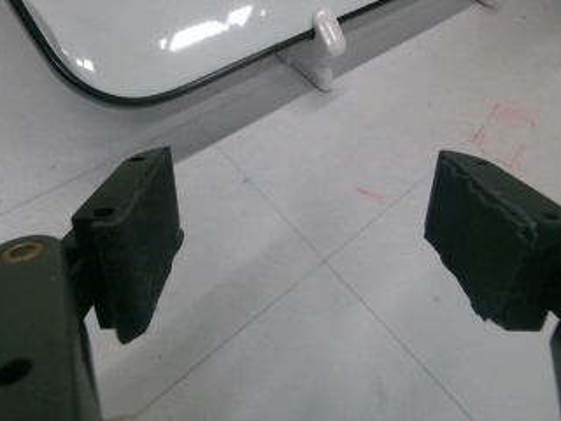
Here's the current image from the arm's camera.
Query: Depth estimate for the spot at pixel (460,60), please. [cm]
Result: Approx. 24.3cm.
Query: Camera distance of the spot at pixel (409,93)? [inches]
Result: Approx. 8.6in.
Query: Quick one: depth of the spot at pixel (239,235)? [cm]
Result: Approx. 15.7cm.
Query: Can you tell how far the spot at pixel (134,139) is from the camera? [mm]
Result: Approx. 175mm.
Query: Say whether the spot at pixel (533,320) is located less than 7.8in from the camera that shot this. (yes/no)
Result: Yes.
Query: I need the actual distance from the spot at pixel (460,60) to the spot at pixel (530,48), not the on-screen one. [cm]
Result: Approx. 6.3cm.
